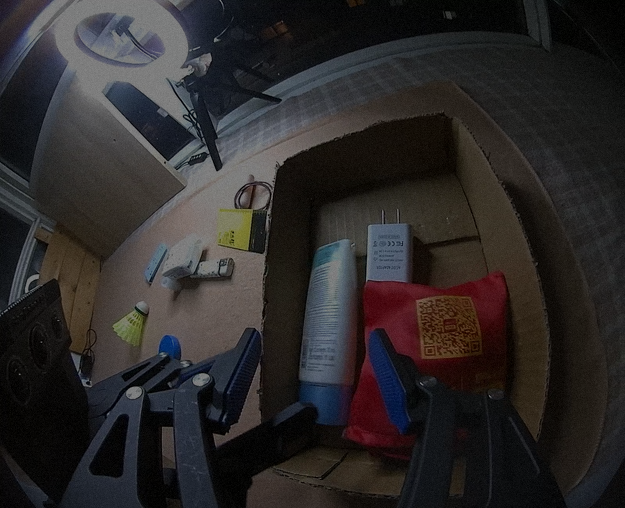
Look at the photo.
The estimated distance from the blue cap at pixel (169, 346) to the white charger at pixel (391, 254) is 30.4 centimetres.
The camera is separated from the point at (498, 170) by 17.0 centimetres.
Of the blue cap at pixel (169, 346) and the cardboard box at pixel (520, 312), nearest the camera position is the cardboard box.
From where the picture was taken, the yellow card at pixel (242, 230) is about 28.4 centimetres away.
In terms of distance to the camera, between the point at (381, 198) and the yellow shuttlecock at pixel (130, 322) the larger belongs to the yellow shuttlecock at pixel (130, 322).
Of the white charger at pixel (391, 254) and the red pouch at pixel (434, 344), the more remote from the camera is the white charger.
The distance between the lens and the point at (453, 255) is 17.0 centimetres.
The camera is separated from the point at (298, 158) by 20.6 centimetres.
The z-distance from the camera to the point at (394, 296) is 14.2 centimetres.
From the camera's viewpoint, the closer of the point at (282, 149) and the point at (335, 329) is the point at (335, 329).
